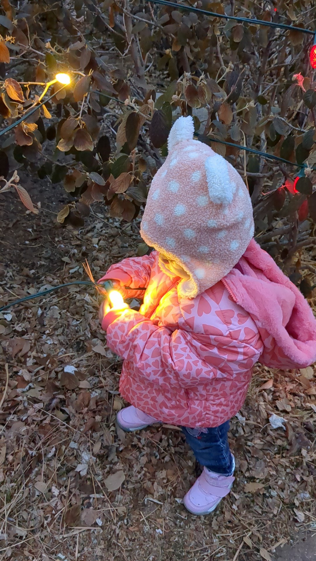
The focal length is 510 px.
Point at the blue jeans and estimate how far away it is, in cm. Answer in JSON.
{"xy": [211, 448], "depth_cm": 106.4}
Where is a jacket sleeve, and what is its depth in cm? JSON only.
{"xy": [172, 353], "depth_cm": 88.6}
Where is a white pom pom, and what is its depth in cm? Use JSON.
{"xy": [219, 181], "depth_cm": 73.1}
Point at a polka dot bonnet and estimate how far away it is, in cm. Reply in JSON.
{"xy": [198, 211], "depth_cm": 76.4}
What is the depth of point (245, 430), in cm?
127.1
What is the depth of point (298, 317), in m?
0.923
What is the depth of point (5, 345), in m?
1.380
